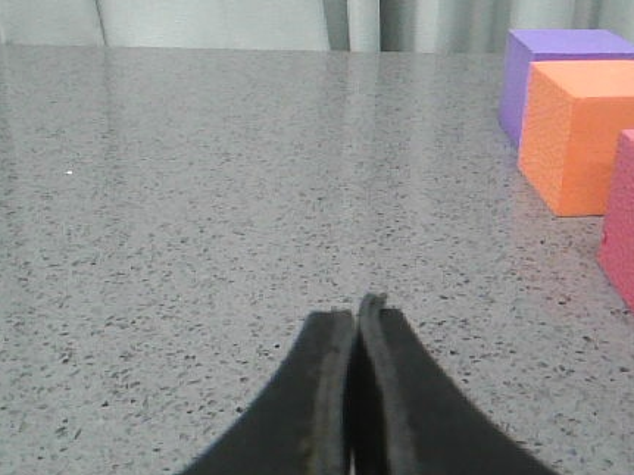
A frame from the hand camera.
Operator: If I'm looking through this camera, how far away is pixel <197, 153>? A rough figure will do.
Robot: ~41 cm
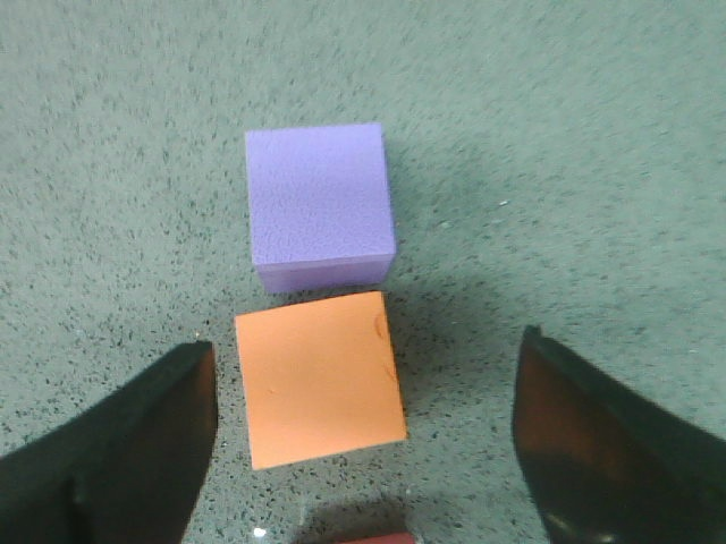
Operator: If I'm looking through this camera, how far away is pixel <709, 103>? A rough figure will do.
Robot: ~33 cm
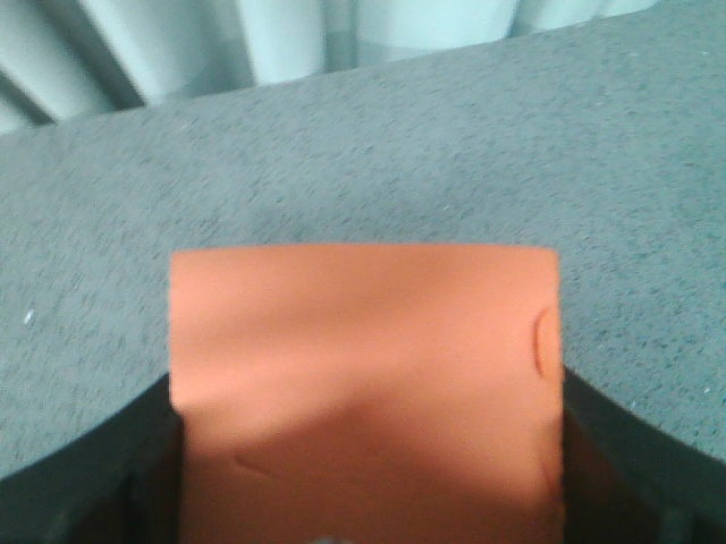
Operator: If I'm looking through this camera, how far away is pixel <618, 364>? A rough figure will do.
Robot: ~33 cm
